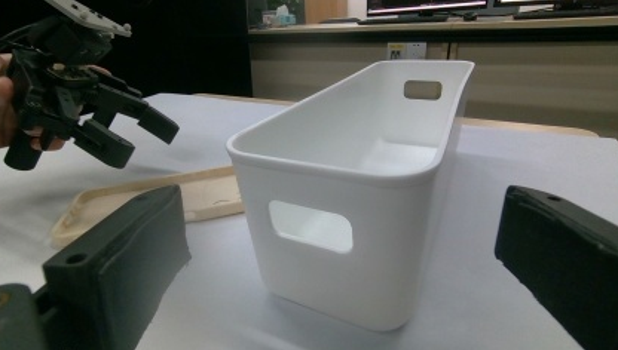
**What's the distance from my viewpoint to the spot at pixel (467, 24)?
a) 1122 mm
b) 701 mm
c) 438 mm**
a

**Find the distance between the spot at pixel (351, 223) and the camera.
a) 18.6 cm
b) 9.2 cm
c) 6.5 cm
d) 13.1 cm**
d

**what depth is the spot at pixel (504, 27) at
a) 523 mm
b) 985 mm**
b

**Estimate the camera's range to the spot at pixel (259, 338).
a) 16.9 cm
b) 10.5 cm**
a

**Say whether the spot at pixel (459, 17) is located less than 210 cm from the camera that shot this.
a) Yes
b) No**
a

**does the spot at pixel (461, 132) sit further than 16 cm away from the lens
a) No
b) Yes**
b

